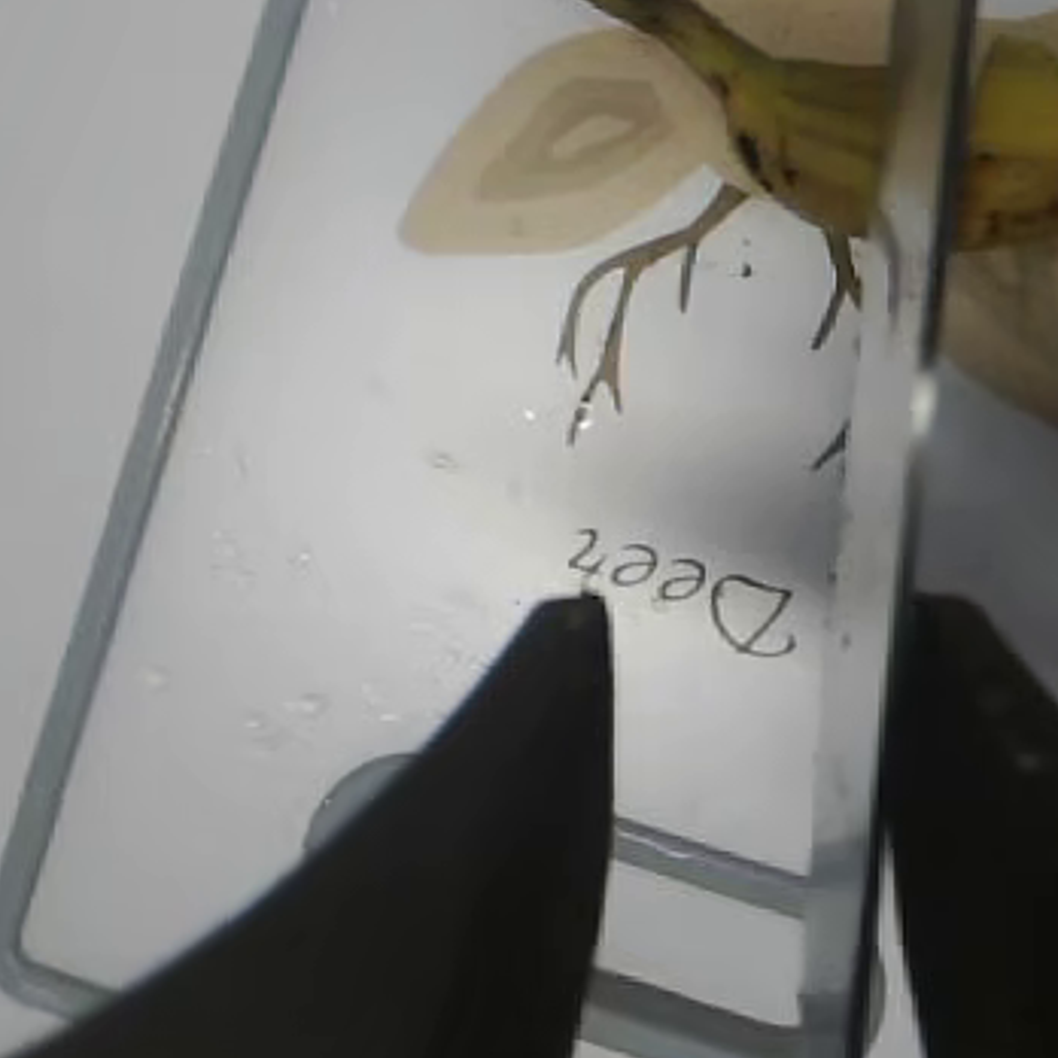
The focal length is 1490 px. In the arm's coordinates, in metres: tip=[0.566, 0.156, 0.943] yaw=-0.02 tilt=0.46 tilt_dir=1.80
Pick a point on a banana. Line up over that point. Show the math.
Banana: pixel (776, 101)
Spot straight below the gripper: (844, 566)
Gap right in the image ≈ -0.010 m
Gap up in the image ≈ 0.081 m
Image right, in the arm's axes = (cos(yaw), sin(yaw)) = (cos(-0.02), sin(-0.02)) = (1.000, -0.020)
Image up, in the arm's axes = (-sin(yaw), cos(yaw)) = (0.020, 1.000)
Move = gap right × image right + gap up × image up = -0.010 × (1.000, -0.020) + 0.081 × (0.020, 1.000) = (-0.008, 0.081) m
Target = tip + move = (0.566, 0.156) + (-0.008, 0.081) = (0.558, 0.237) m
Length of the move = √((-0.008)² + 0.081²) = 0.081 m
Lined up to begin with (within 0.02 m)? 0.081 ≥ 0.02, so no
